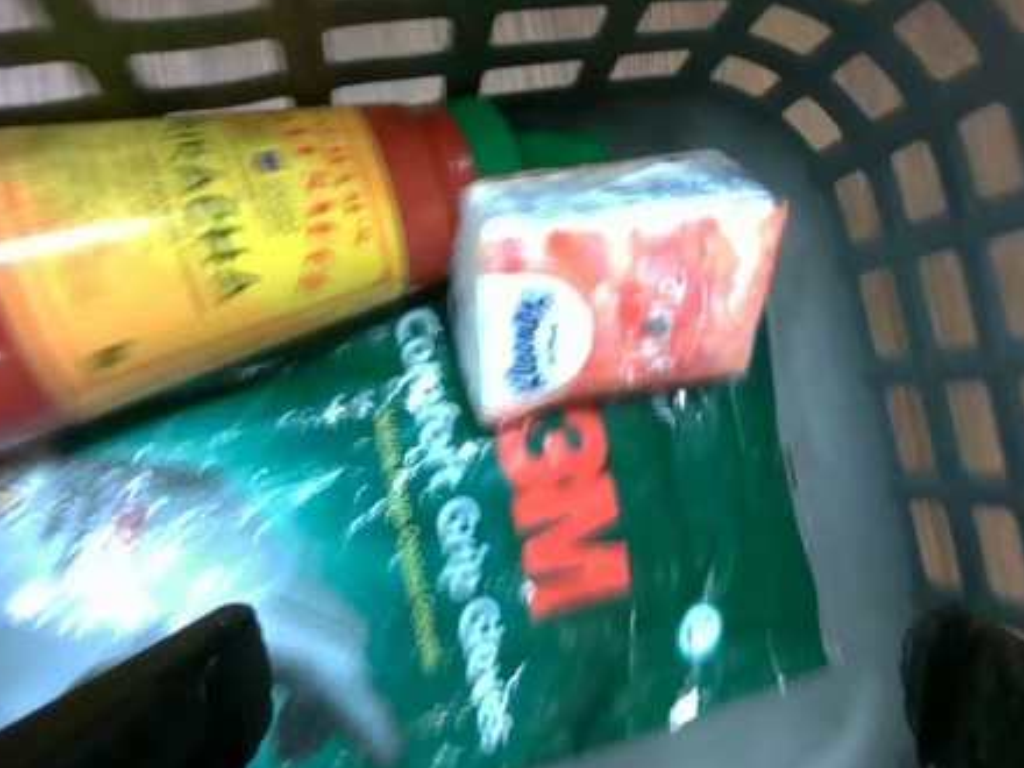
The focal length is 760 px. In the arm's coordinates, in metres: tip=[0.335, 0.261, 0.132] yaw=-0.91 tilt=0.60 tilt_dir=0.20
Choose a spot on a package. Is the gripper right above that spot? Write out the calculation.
Package: pixel (613, 259)
Going straight down, the gripper lands at: (475, 536)
Offset right in the image ≈ 0.021 m
Offset up in the image ≈ 0.065 m
Image right, in the arm's axes = (cos(yaw), sin(yaw)) = (cos(-0.91), sin(-0.91)) = (0.614, -0.790)
Image up, in the arm's axes = (-sin(yaw), cos(yaw)) = (0.790, 0.614)
Move = offset right × image right + offset up × image up = 0.021 × (0.614, -0.790) + 0.065 × (0.790, 0.614) = (0.064, 0.023) m
New position = tip + move = (0.335, 0.261) + (0.064, 0.023) = (0.399, 0.284) m
Length of the move = √(0.064² + 0.023²) = 0.068 m
Lined up (within 0.02 m)? 0.068 ≥ 0.02, so no
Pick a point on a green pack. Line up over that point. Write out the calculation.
Green pack: pixel (562, 559)
Going straight down, the gripper lands at: (475, 536)
Offset right in the image ≈ 0.023 m
Offset up in the image ≈ -0.006 m
Image right, in the arm's axes = (cos(yaw), sin(yaw)) = (cos(-0.91), sin(-0.91)) = (0.614, -0.790)
Image up, in the arm's axes = (-sin(yaw), cos(yaw)) = (0.790, 0.614)
Move = offset right × image right + offset up × image up = 0.023 × (0.614, -0.790) + (-0.006) × (0.790, 0.614) = (0.009, -0.022) m
New position = tip + move = (0.335, 0.261) + (0.009, -0.022) = (0.344, 0.239) m
Length of the move = √(0.009² + (-0.022)²) = 0.024 m
Lined up to begin with (within 0.02 m)? 0.024 ≥ 0.02, so no
